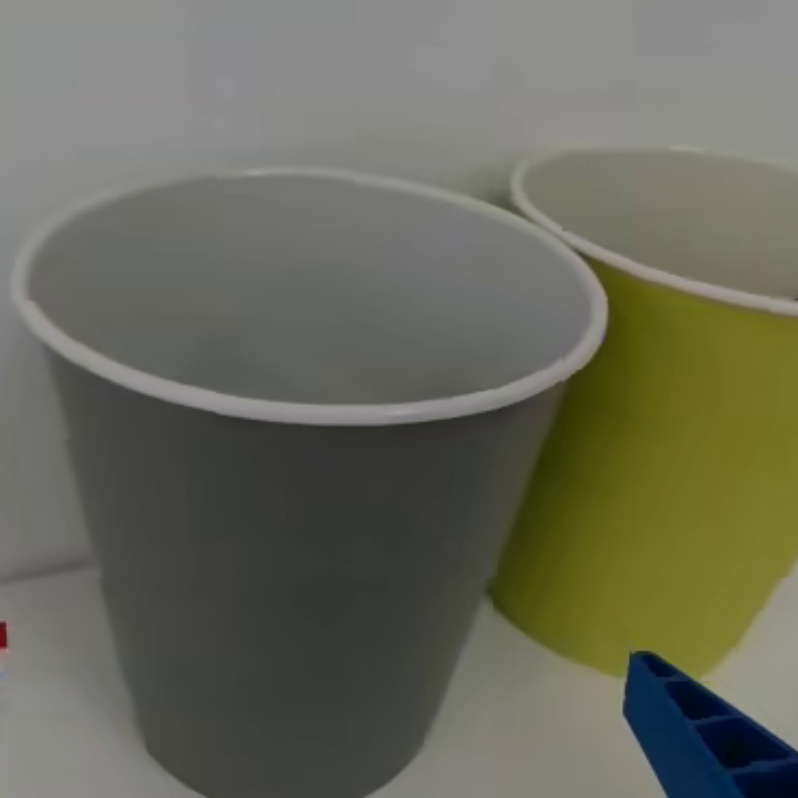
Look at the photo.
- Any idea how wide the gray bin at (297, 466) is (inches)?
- 6.8 in
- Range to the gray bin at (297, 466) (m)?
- 0.240 m
